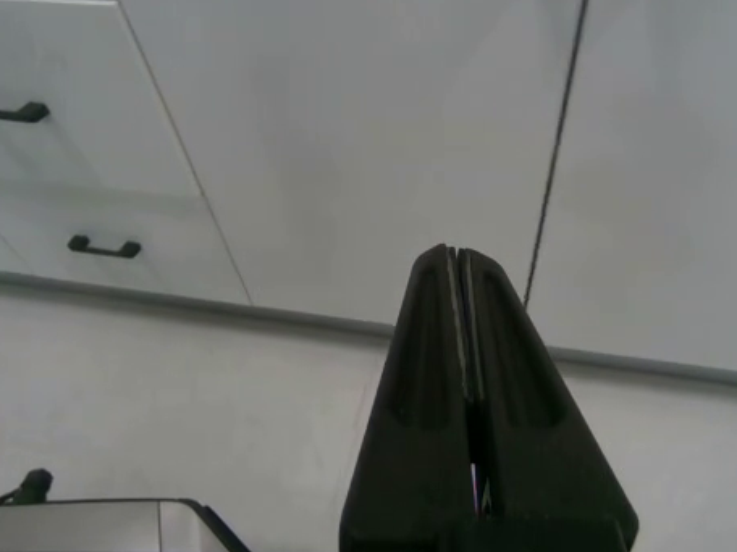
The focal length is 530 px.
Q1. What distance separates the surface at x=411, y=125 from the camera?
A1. About 496 mm.

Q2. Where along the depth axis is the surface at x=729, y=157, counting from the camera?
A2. About 436 mm.

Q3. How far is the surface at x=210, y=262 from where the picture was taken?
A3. About 731 mm.

